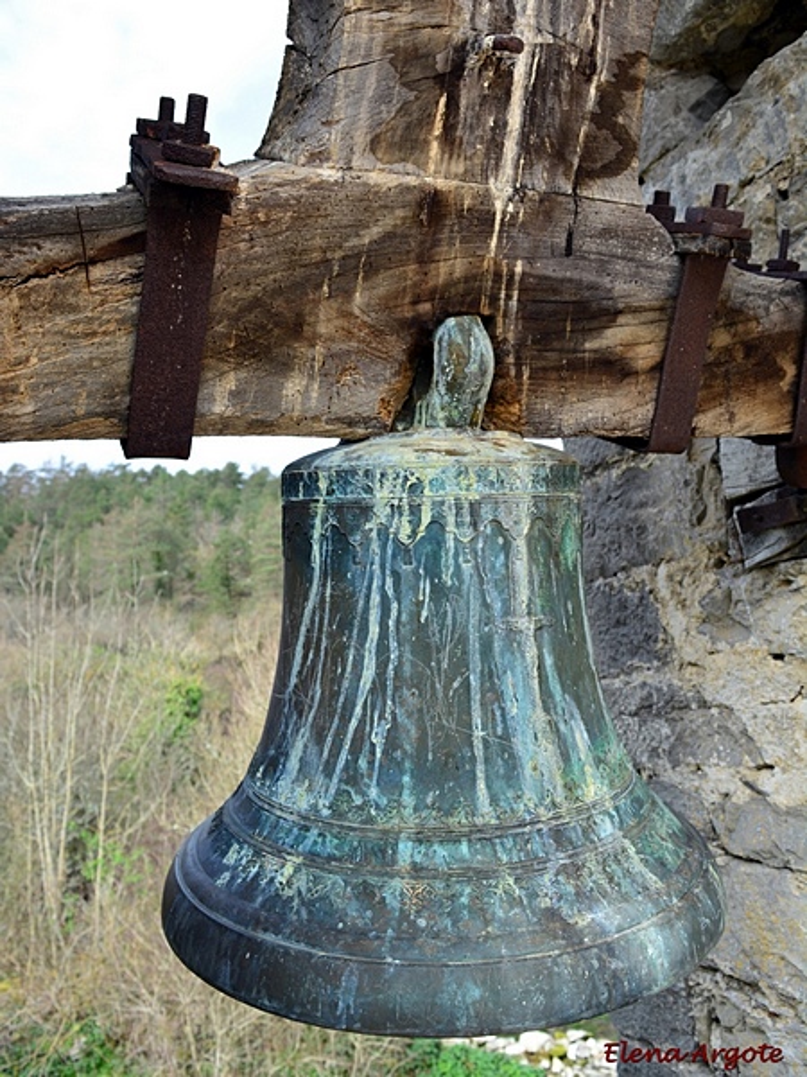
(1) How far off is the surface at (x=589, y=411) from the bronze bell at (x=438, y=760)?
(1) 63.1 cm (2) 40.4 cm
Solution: 2
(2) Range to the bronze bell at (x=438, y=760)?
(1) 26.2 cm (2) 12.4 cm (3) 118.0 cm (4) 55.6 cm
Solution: 3
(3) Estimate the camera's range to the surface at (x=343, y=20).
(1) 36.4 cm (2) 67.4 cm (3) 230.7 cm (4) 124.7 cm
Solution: 4
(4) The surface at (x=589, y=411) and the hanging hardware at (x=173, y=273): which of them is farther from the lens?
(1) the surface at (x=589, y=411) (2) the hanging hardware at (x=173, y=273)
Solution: 1
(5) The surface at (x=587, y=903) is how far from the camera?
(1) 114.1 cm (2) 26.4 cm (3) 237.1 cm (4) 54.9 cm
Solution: 1
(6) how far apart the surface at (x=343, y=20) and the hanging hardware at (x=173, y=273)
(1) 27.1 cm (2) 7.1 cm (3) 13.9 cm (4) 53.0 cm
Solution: 1
